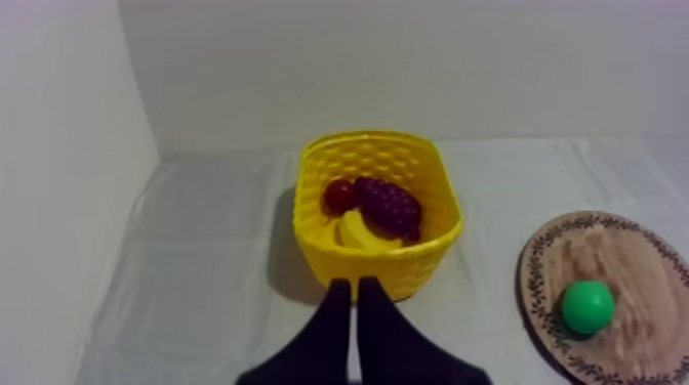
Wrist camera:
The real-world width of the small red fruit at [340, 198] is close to 4.5 centimeters.
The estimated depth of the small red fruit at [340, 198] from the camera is 57.9 centimeters.
